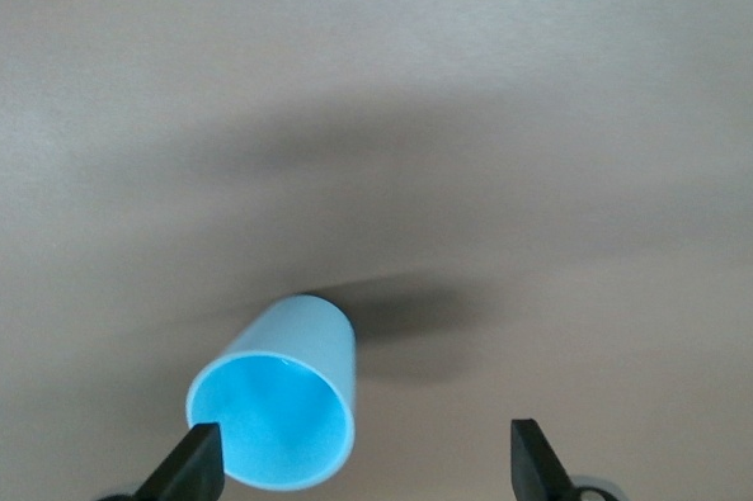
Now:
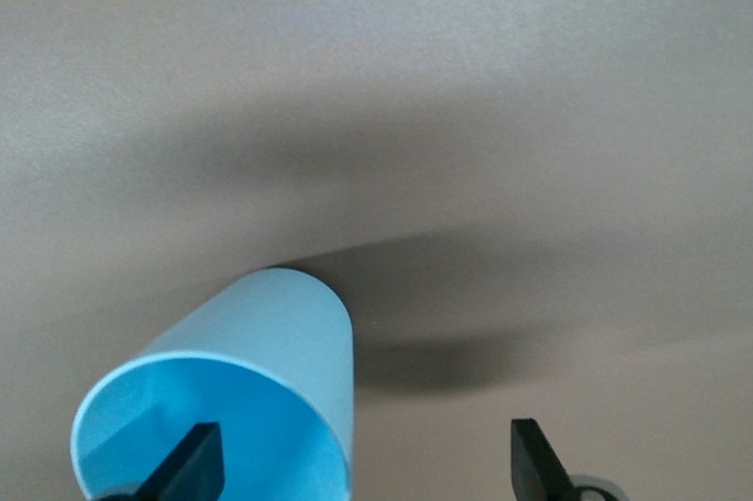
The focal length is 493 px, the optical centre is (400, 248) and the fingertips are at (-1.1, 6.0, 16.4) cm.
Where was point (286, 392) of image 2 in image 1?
[309, 380]
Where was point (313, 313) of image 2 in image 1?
[328, 327]
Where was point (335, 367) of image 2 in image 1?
[345, 362]
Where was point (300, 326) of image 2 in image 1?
[323, 336]
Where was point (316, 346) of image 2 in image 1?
[333, 349]
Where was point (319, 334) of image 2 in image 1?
[334, 341]
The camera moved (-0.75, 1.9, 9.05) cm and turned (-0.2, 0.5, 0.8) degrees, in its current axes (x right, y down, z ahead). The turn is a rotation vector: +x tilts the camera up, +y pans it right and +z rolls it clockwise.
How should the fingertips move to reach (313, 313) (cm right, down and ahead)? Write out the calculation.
Same point in image 1: (328, 327)
Lens distortion: small
With the camera's turn undone = (328, 327) rotated by (0.2, -0.5, -0.8) degrees = (325, 326)
Parallax in y = 326 - 313 = 13 px
Pixels from centre = 326 - 248 = 78 px
Depth = (focal length * move down - pixels from centre * move ahead) / parallax = (493 * 1.9 - 78 * 9.05) / 13 = (936.7 - 705.9) / 13 = 230.8 / 13 = 17.8 cm
Right of the camera = (x - centre x) * depth / focal length = (313 - 400) * 17.8 / 493 = -3.1 cm
Down from the camera = (y - centre y) * depth / focal length = (313 - 248) * 17.8 / 493 = 2.3 cm
From the fingertips = (right, down, depth) - fingertips = (-3.1, 2.3, 17.8) - (-1.1, 6.0, 16.4) = (-2.0, -3.7, 1.4) cm
If I closed now, would that point be between the fingertips? no
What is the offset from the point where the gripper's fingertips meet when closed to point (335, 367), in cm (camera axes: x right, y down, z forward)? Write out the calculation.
Same point in image 1: (345, 362)
Lens distortion: small
With the camera's turn undone = (345, 362) rotated by (0.2, -0.5, -0.8) degrees = (342, 361)
Parallax in x = 342 - 335 = 7 px, too small to triangulate
Depth ≈ 15.4 cm
Right of the camera = (x - centre x) * depth / focal length = (335 - 400) * 15.4 / 493 = -2.0 cm
Down from the camera = (y - centre y) * depth / focal length = (367 - 248) * 15.4 / 493 = 3.7 cm
From the fingertips = (right, down, depth) - fingertips = (-2.0, 3.7, 15.4) - (-1.1, 6.0, 16.4) = (-0.9, -2.3, -1.0) cm
If I closed now, would that point be between the fingertips? no
